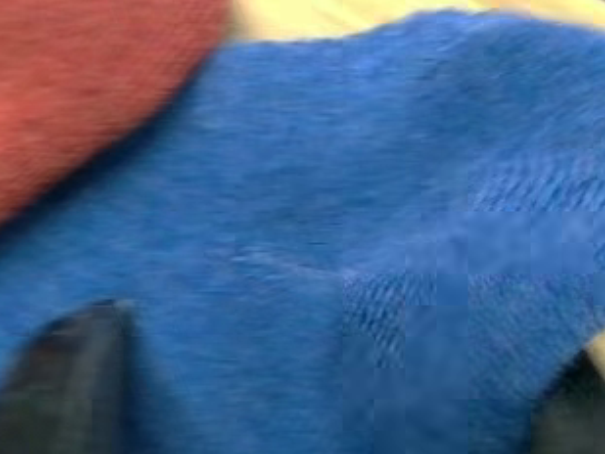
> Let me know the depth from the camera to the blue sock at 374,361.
85 millimetres
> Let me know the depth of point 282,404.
89 millimetres
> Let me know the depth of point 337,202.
100 millimetres
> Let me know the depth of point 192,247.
101 millimetres
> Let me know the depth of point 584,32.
94 millimetres
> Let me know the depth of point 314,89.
107 millimetres
